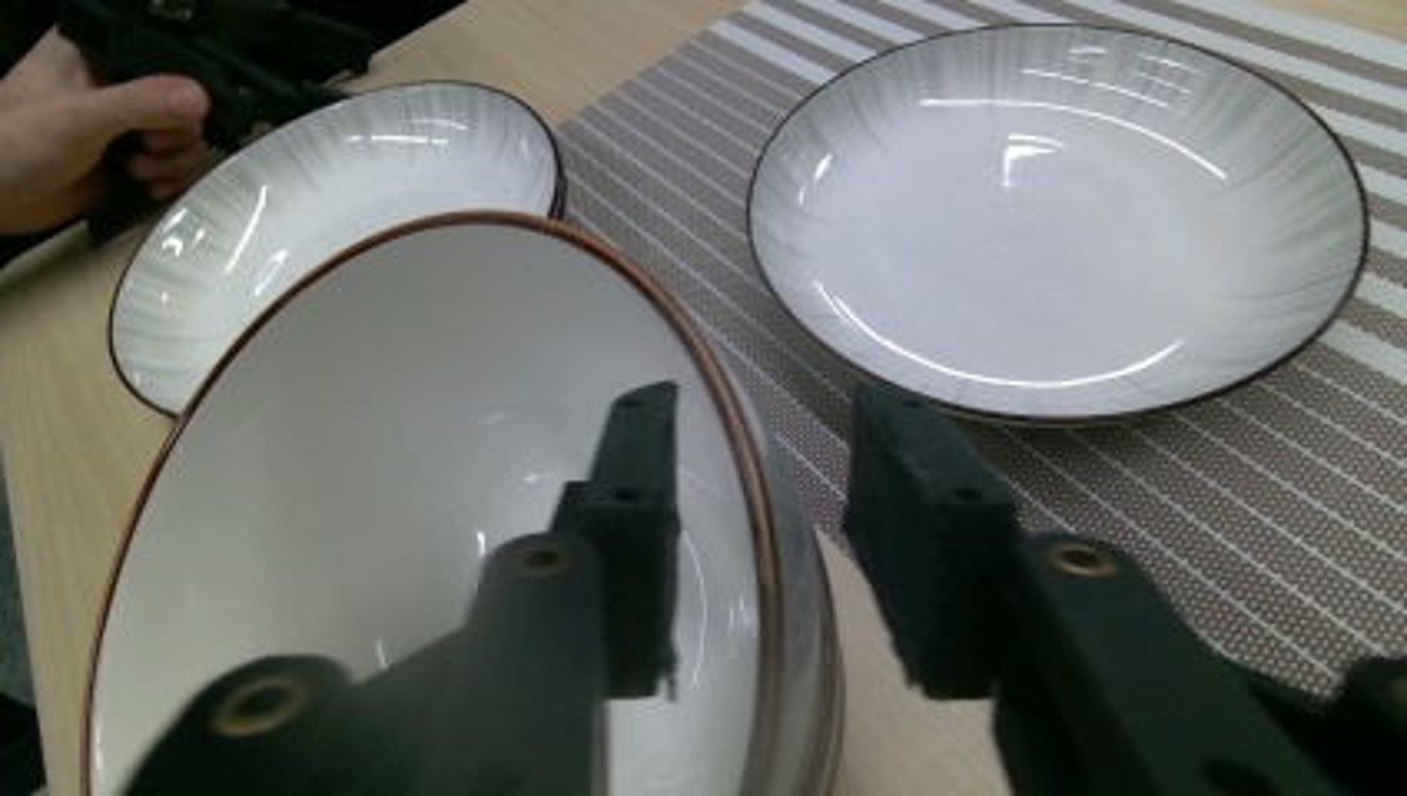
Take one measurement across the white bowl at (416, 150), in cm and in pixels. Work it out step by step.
Actual size ≈ 18.5 cm
Opposite edges: (109, 332), (533, 111)
Apparent size = √((533 − 109)² + (332 − 111)²) = 478 px
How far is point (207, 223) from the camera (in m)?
0.311
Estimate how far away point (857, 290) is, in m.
0.252
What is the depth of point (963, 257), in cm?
25.5
